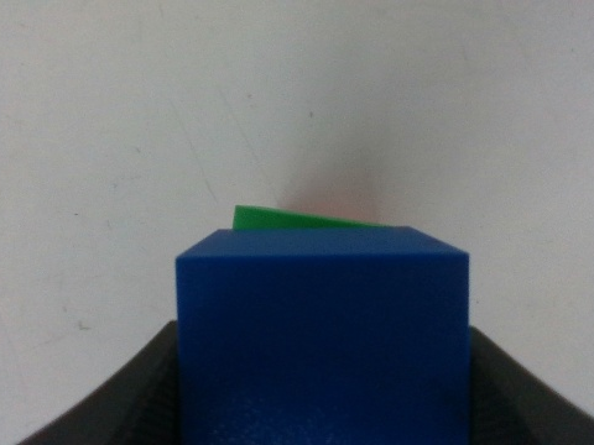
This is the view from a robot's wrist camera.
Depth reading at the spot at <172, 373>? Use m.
The spot at <172, 373> appears at a camera distance of 0.103 m.
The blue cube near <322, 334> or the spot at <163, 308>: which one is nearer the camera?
Of the blue cube near <322, 334> and the spot at <163, 308>, the camera is closer to the blue cube near <322, 334>.
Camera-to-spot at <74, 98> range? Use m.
Along the camera's viewing axis, the spot at <74, 98> is 0.256 m out.
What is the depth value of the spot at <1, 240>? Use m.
The spot at <1, 240> has a depth from the camera of 0.252 m.
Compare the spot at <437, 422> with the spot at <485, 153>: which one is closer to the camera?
Between the spot at <437, 422> and the spot at <485, 153>, the lens is nearest to the spot at <437, 422>.
